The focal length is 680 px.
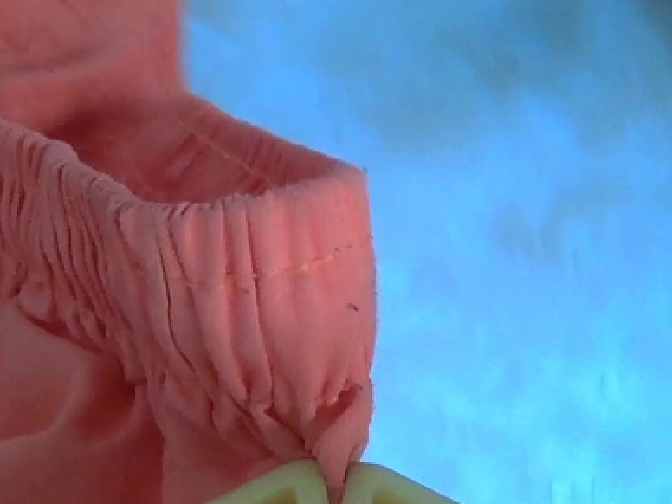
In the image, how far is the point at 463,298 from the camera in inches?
11.07

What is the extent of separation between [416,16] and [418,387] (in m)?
0.175

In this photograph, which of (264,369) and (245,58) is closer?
(264,369)

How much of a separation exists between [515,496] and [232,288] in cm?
20.0

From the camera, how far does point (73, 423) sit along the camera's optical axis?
0.619ft

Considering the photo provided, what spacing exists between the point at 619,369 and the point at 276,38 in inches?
8.09

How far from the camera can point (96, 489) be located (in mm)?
187

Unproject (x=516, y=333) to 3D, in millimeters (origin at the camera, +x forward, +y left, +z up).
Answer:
(281, -74, -33)

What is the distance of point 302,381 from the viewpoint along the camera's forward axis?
10.3cm

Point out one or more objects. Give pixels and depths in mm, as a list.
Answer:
- gathered waistband (219, 290): 100 mm

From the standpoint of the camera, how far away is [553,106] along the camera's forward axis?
32.4cm

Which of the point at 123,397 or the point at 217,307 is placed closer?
the point at 217,307

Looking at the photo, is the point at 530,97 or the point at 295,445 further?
the point at 530,97

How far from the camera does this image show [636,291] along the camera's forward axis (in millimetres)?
299

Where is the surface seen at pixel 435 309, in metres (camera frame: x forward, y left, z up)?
(0.277, -0.040, -0.023)

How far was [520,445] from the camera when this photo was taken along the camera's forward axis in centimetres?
26.6

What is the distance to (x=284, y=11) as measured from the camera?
1.016 ft

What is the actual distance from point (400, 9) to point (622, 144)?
124 millimetres
